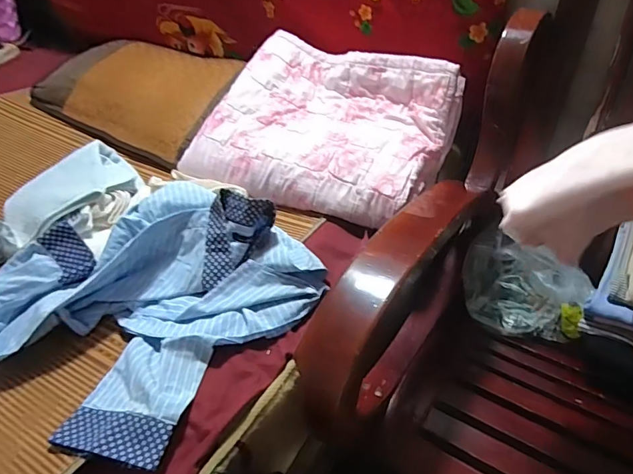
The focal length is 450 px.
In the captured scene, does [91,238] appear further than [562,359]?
Yes

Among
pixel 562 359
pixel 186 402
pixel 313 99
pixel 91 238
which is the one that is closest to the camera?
pixel 186 402

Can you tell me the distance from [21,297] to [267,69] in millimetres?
574

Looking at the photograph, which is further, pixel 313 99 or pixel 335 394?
pixel 313 99

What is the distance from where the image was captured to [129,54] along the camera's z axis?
1.186 metres

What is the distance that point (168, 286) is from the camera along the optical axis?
66.2 cm

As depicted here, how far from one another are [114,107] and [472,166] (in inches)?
30.70

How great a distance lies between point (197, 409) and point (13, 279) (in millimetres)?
345

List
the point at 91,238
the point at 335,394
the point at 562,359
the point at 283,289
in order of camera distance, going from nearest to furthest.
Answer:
the point at 335,394, the point at 283,289, the point at 562,359, the point at 91,238

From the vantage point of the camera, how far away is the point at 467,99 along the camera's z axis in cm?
85.3

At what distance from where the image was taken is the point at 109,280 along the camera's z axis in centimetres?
67.1

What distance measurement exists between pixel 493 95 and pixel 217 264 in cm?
50.1

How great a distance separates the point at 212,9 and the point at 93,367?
2.830 ft

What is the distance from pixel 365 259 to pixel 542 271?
14.59 inches

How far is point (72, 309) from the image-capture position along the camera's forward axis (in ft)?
2.118

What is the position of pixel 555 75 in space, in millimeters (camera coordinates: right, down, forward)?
(417, -281, 760)

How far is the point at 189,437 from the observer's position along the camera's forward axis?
511 mm

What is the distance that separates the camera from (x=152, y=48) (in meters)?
1.203

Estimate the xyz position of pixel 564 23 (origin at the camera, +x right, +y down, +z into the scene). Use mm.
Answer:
(413, -354, 726)

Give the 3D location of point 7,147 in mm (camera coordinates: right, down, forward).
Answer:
(-653, -189, 1061)

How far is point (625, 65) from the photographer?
0.692m

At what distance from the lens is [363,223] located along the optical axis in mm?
727

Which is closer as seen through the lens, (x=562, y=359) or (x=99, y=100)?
(x=562, y=359)
